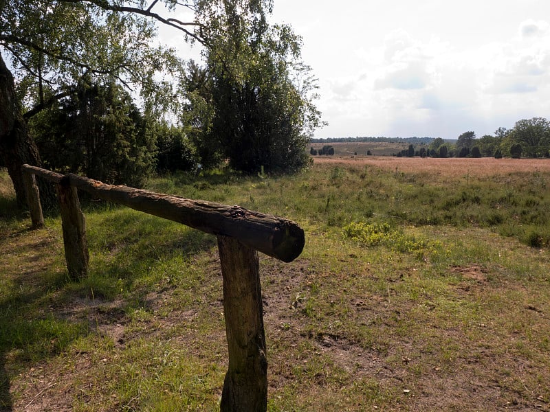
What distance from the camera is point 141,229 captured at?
814 cm

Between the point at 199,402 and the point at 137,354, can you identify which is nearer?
the point at 199,402

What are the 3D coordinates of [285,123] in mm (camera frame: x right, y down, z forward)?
(730, -5627, 23062)

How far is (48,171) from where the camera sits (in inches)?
248

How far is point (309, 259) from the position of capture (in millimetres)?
6156

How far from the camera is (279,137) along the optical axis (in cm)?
2277

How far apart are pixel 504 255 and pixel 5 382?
8.37 m

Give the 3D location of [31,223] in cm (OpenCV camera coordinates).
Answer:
(-653, 47, 902)

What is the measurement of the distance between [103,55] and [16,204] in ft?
18.0

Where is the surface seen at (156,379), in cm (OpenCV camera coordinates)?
(-114, 166, 323)

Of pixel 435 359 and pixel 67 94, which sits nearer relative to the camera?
pixel 435 359

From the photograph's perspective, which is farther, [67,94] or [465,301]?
[67,94]

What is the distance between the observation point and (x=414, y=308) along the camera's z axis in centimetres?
462

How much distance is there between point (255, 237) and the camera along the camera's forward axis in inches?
76.0

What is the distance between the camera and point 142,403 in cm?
291

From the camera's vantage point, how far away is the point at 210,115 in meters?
13.8

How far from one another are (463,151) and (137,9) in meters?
81.7

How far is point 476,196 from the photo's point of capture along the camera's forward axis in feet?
40.7

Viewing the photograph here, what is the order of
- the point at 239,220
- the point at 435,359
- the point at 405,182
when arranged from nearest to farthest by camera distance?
the point at 239,220
the point at 435,359
the point at 405,182

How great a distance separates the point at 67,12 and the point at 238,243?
11.5 meters

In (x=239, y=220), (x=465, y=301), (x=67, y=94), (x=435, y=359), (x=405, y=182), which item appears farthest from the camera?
(x=405, y=182)

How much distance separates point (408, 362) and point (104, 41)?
40.6ft

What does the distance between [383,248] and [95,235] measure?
657cm
